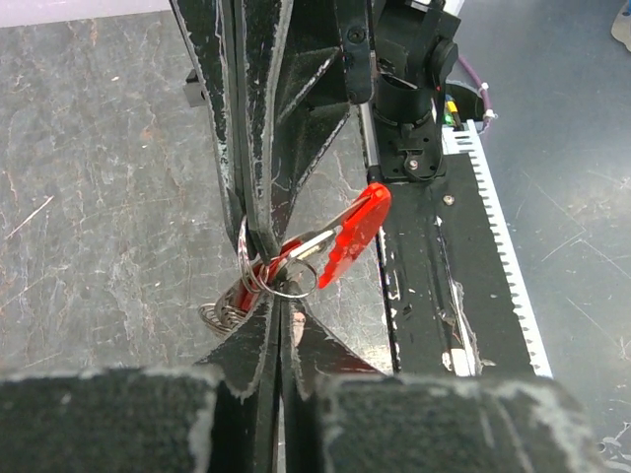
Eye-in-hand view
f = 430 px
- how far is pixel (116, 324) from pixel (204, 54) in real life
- around 35.9 cm
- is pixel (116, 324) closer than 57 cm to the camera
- yes
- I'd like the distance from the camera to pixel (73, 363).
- around 38.6 cm
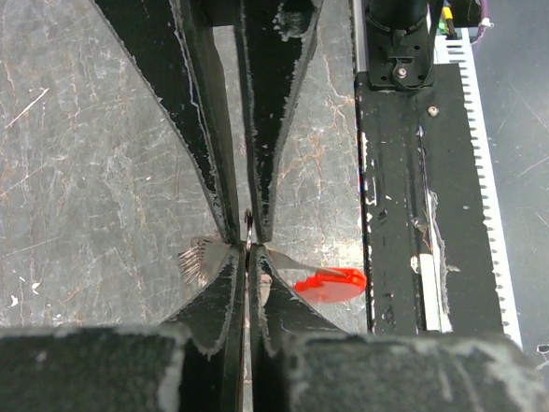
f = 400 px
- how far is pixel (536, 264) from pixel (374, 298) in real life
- around 15.2 cm
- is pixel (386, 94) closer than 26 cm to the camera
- no
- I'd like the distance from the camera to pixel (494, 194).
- around 40.8 cm
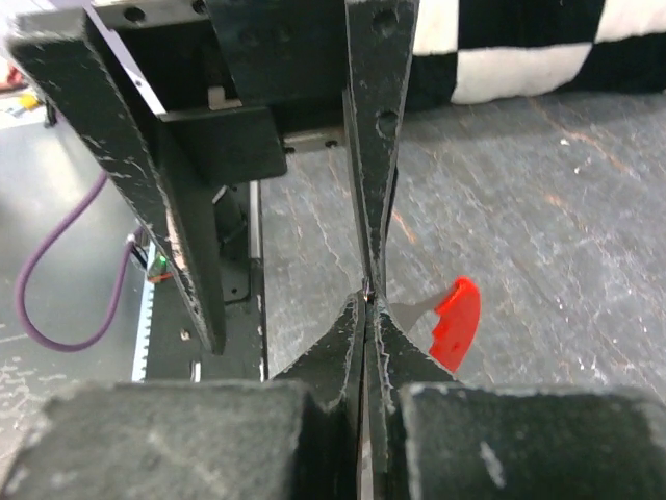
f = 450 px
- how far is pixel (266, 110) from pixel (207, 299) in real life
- around 7.4 cm
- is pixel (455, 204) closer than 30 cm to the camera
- no
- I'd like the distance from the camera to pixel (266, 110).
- around 17.1 cm
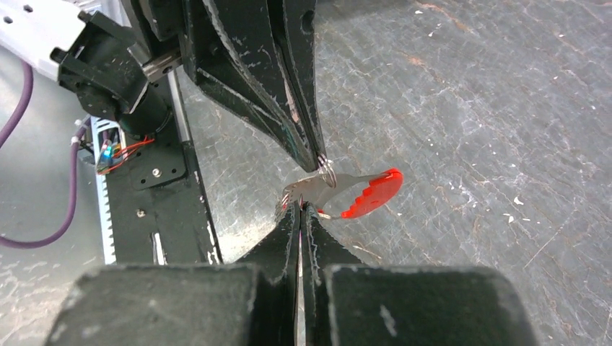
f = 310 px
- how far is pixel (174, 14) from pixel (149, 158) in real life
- around 33.3 cm
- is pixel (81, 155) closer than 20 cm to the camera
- no
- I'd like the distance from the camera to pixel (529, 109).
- around 40.9 cm
